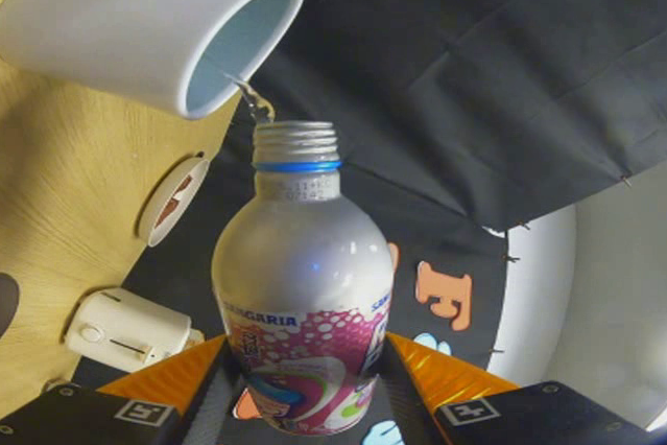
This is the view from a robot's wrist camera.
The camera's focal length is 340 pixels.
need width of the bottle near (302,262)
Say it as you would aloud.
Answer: Fifty-nine millimetres
